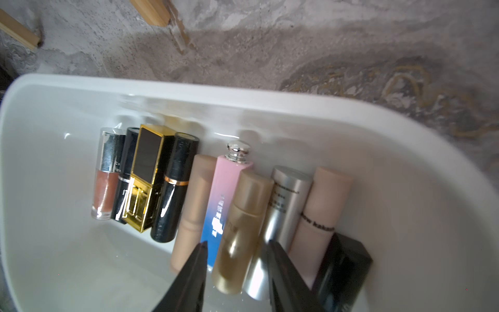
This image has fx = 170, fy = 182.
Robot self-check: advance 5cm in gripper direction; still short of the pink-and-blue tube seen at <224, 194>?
no
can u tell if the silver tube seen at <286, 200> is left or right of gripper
right
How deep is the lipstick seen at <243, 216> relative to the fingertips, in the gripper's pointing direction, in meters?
0.009m
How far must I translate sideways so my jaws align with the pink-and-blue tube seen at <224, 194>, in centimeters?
1.1cm to the left
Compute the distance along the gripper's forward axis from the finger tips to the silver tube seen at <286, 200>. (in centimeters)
1.2cm
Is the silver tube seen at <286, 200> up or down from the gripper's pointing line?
up
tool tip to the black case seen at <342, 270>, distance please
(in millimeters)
54mm
